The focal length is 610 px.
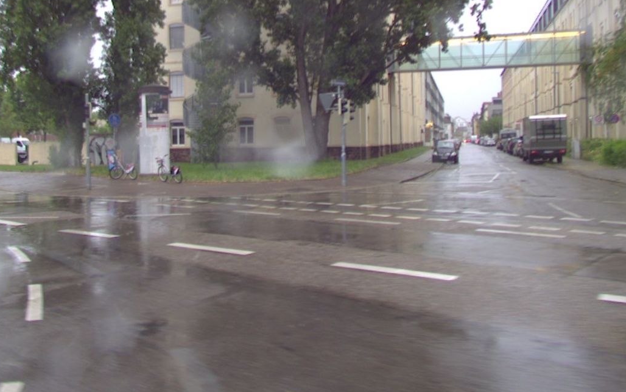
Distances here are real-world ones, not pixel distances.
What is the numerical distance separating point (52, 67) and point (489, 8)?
2291cm

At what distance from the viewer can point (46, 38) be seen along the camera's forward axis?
2845cm

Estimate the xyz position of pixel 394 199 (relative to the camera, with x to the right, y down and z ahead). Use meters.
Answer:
(2.30, 0.05, 18.11)

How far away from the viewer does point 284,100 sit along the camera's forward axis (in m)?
36.3

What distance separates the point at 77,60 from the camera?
29.3 m

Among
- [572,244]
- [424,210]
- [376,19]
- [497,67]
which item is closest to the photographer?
[572,244]

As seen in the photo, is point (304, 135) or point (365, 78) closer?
point (365, 78)

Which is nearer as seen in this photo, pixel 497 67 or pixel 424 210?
pixel 424 210

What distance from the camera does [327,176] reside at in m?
27.5

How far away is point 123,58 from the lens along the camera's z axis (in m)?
29.4

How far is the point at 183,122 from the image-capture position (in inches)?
1855

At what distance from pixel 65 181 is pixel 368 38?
17.6 m

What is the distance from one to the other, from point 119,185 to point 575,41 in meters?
46.6

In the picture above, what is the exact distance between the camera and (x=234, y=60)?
37.5m

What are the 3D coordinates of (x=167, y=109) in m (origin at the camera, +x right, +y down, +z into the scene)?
(-6.57, -3.77, 26.75)

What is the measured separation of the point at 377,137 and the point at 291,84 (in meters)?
14.4

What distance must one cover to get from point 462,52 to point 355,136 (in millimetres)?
21200

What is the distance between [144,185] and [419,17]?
1553 centimetres

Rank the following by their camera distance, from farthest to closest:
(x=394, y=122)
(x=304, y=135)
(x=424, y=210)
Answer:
(x=394, y=122), (x=304, y=135), (x=424, y=210)

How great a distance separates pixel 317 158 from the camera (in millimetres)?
36679

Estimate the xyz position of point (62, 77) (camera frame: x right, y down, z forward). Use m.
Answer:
(-12.41, -5.66, 28.53)

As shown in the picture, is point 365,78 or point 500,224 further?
point 365,78

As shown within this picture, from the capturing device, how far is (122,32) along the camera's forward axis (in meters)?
29.7
